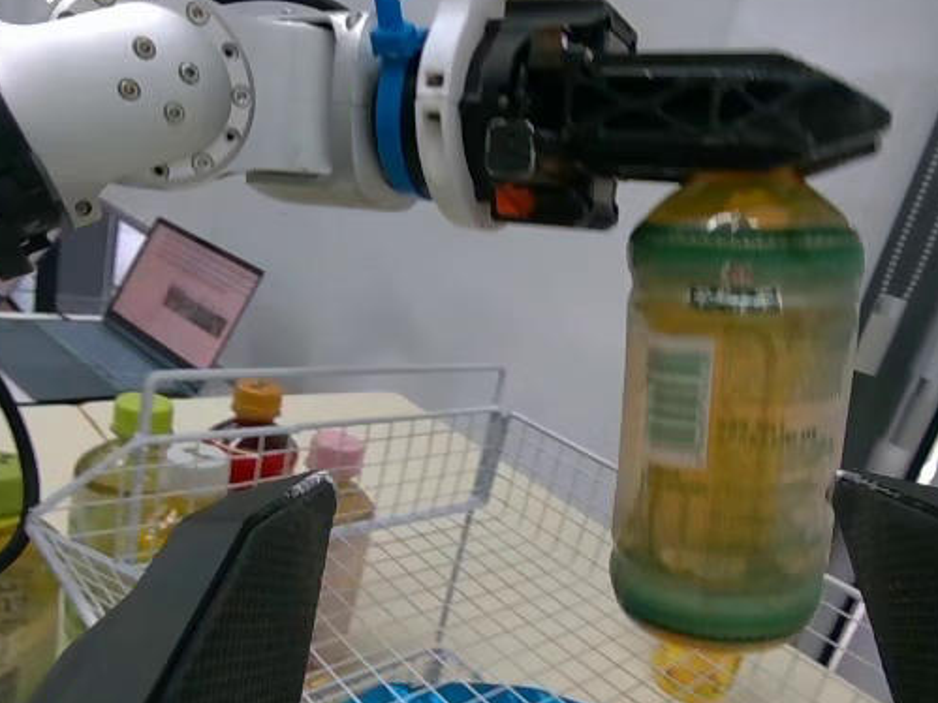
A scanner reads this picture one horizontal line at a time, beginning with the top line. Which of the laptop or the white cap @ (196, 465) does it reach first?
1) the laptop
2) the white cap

1

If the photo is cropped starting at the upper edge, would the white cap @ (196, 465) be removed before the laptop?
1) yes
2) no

2

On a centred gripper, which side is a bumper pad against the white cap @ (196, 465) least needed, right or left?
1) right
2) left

1

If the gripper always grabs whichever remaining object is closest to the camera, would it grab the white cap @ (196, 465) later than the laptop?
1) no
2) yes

1

